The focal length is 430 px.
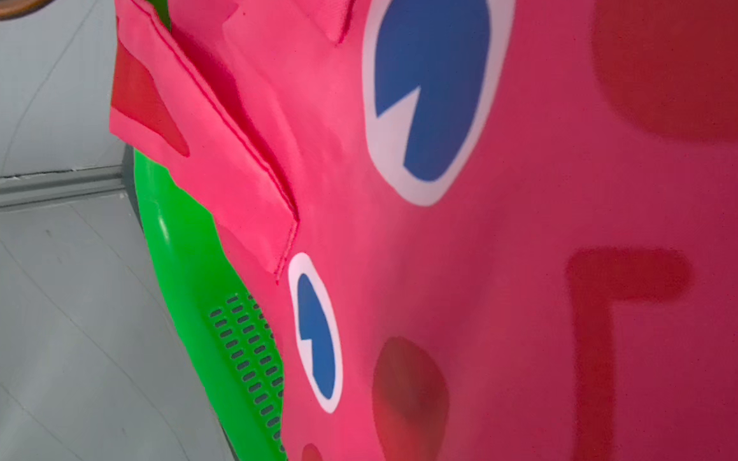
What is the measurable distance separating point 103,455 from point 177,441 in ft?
0.288

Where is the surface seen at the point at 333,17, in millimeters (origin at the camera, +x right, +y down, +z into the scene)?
(-8, -45, 104)

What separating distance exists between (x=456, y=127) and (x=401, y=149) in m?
0.015

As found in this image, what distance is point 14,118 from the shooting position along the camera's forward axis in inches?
21.56

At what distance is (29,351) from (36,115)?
0.274m

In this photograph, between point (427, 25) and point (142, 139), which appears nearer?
point (427, 25)

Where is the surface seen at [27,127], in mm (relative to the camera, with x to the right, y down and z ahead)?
(-417, -115, 567)

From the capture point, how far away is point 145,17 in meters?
0.167

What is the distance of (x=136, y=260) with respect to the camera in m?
0.671

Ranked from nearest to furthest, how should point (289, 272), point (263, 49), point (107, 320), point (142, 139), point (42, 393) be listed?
1. point (263, 49)
2. point (289, 272)
3. point (142, 139)
4. point (42, 393)
5. point (107, 320)

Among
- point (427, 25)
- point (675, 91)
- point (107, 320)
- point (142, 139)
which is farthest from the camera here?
point (107, 320)

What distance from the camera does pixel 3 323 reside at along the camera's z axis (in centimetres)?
55.6

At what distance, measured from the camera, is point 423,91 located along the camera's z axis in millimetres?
83

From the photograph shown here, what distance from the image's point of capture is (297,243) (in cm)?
14.1

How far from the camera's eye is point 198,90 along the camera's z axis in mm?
157

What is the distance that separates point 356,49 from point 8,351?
0.653 m

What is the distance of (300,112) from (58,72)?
53.9 cm

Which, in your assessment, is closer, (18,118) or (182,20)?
(182,20)

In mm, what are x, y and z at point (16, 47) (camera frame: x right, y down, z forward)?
(-357, -171, 479)

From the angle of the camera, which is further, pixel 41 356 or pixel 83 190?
pixel 83 190

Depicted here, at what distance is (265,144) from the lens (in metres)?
0.147

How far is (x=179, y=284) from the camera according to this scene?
25.2 centimetres

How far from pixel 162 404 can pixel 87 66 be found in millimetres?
417
